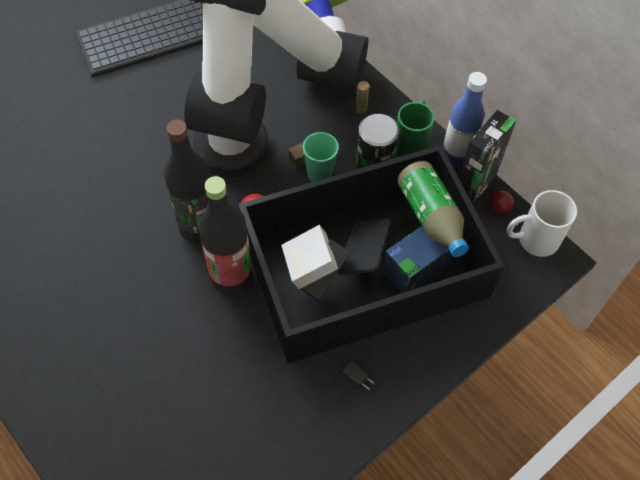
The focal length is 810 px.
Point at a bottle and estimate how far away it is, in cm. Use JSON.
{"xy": [433, 206], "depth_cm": 136.2}
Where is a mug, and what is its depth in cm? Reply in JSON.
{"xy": [414, 120], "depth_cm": 156.3}
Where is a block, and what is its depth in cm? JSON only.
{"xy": [297, 155], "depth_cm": 155.2}
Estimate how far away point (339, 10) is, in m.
2.25
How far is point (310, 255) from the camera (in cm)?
133.9
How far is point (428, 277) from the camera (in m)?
1.44
